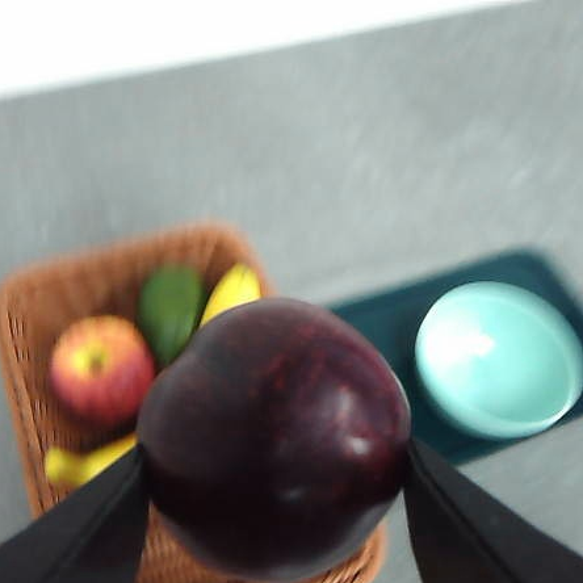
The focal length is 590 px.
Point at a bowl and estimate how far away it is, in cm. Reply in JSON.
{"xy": [500, 368], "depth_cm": 50.3}
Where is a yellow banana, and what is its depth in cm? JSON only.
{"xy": [238, 288], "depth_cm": 43.5}
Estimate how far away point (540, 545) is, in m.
0.082
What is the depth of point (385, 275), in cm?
55.4
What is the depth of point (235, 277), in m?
0.441
